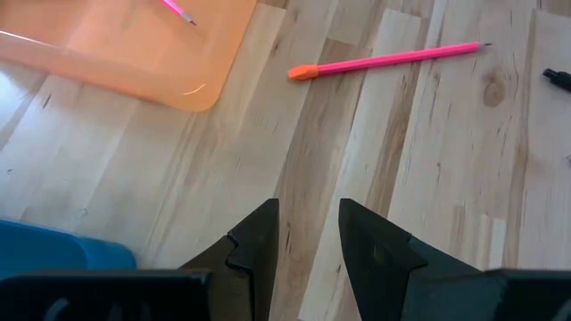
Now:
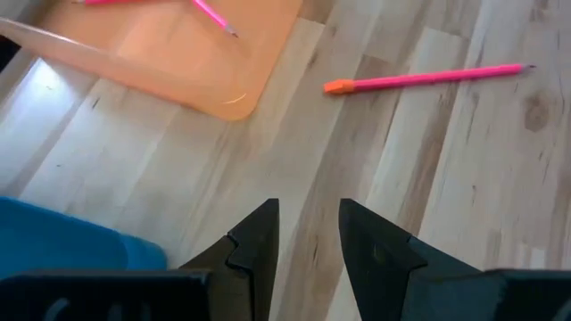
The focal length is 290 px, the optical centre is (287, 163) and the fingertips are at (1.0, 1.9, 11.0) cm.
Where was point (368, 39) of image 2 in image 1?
[331, 22]
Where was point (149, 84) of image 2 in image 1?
[104, 78]
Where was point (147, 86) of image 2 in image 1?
[103, 80]
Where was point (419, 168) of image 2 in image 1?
[386, 150]
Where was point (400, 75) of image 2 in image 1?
[363, 58]
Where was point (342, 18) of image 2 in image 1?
[302, 2]
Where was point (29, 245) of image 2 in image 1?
out of view
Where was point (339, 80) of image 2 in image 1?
[303, 66]
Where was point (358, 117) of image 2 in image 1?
[323, 102]
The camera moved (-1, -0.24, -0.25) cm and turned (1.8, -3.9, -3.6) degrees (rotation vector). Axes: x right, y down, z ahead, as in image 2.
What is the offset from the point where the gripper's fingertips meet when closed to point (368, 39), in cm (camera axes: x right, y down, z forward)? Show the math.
Match in image 1: (331, 22)
Lens distortion: small
Without the rotation = (331, 22) rotated by (-1.8, 3.9, 3.6) degrees = (359, 35)
Shift in x = 359 − 368 = -9 px, too small to triangulate
Depth ≈ 27.1 cm
Right of the camera = (x − centre x) × depth / focal length = (368 − 287) × 27.1 / 290 = 7.6 cm
Down from the camera = (y − centre y) × depth / focal length = (39 − 163) × 27.1 / 290 = -11.6 cm
Offset = (right, down, depth) − fingertips = (7.6, -11.6, 27.1) − (1.0, 1.9, 11.0) = (6.6, -13.5, 16.1) cm
Between the fingers? no
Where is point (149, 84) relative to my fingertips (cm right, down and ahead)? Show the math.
Match in image 1: (104, 78)
Lens distortion: small, but there's too little parallax to triangulate reliably
Depth ≈ 25.1 cm
Right of the camera = (x − centre x) × depth / focal length = (149 − 287) × 25.1 / 290 = -11.9 cm
Down from the camera = (y − centre y) × depth / focal length = (84 − 163) × 25.1 / 290 = -6.8 cm
Offset = (right, down, depth) − fingertips = (-11.9, -6.8, 25.1) − (1.0, 1.9, 11.0) = (-12.9, -8.7, 14.1) cm
Between the fingers? no
